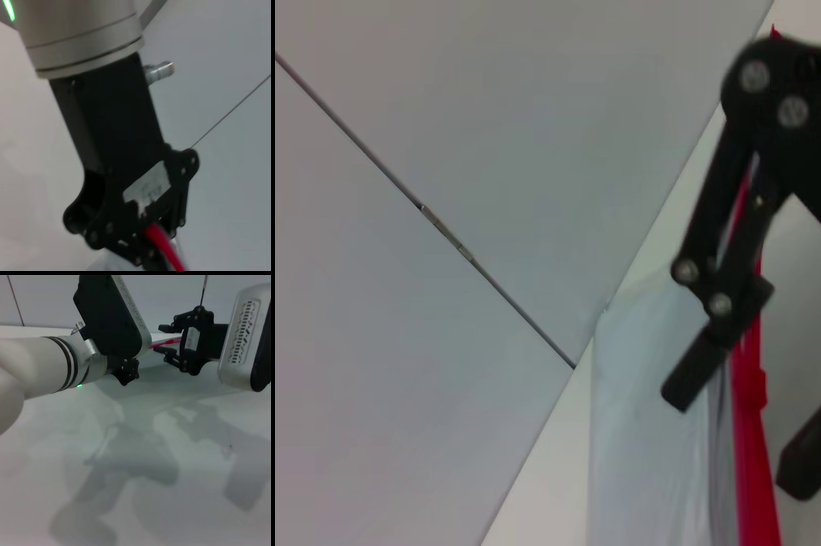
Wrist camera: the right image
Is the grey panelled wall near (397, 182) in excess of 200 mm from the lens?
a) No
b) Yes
b)
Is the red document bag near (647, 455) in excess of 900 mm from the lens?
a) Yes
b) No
b)
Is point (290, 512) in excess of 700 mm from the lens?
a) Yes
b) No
b)
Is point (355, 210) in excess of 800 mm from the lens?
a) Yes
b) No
b)
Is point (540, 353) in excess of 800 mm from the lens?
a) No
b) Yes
a)
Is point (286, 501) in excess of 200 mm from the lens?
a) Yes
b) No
a)
